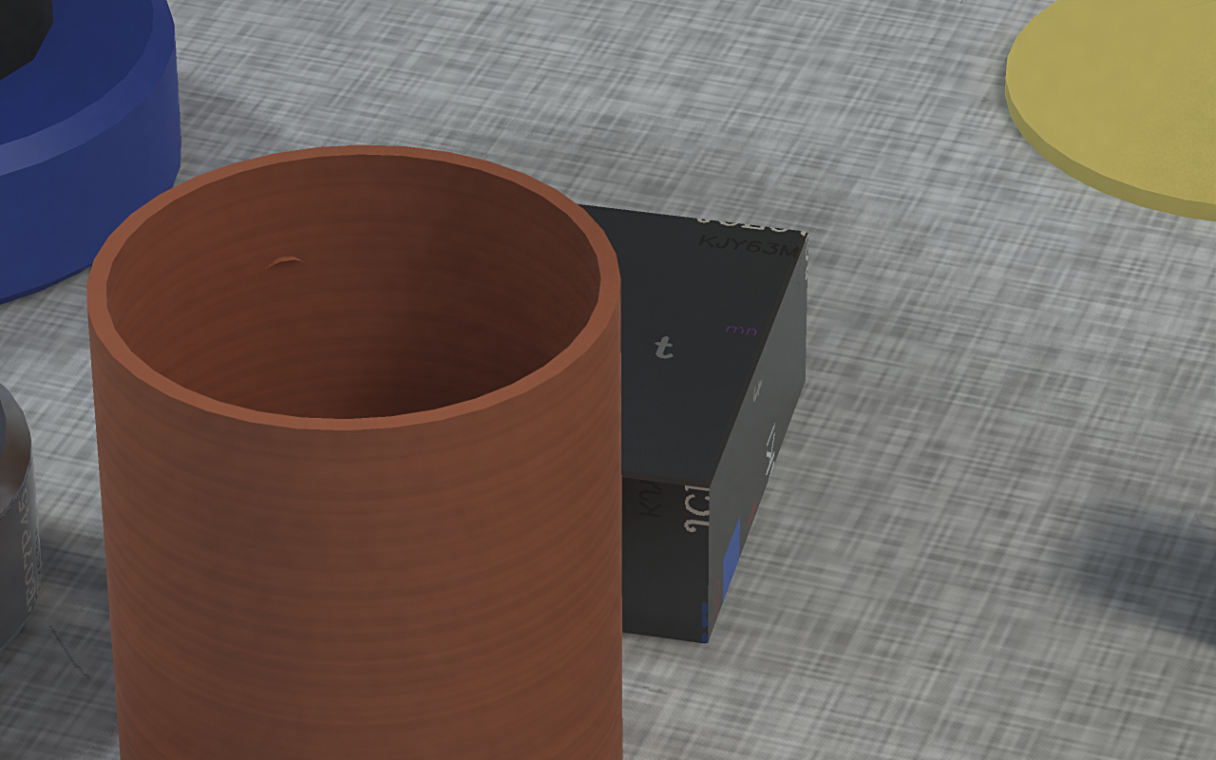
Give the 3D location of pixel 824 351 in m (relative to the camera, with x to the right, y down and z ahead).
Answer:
(0.041, -0.006, 0.956)

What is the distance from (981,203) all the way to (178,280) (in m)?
0.25

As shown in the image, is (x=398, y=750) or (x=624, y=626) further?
(x=624, y=626)

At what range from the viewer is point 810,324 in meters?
0.96

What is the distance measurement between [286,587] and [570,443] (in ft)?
0.16

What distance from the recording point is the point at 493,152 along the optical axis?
3.341 feet

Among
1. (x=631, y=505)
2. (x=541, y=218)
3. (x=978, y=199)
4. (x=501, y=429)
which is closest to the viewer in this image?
(x=501, y=429)

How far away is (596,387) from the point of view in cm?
75.7

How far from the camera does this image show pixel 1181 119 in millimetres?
1020

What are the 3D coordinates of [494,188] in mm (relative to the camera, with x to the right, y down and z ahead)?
(-18, -30, 794)

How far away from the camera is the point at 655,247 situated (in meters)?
0.92

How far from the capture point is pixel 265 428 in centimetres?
73.5

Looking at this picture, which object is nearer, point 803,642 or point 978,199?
point 803,642

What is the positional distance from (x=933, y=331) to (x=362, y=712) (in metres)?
0.23

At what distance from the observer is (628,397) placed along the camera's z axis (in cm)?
88.1

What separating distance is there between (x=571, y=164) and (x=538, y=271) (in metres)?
0.22

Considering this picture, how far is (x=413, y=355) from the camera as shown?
0.82 m
